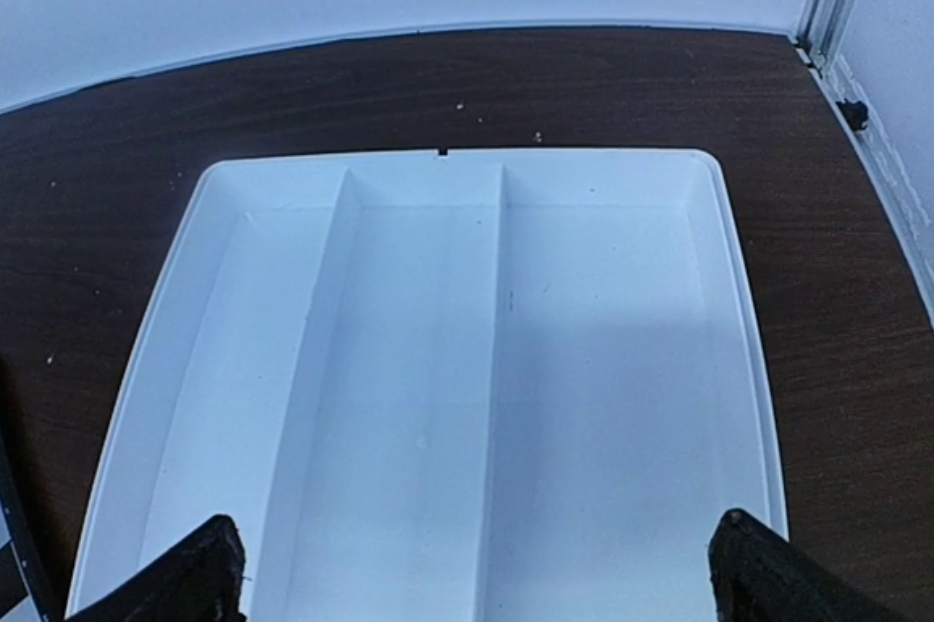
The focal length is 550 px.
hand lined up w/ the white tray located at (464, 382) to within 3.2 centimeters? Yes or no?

no

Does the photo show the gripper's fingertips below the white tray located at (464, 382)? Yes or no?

yes

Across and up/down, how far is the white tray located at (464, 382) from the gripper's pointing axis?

0.5 centimeters left, 5.8 centimeters down

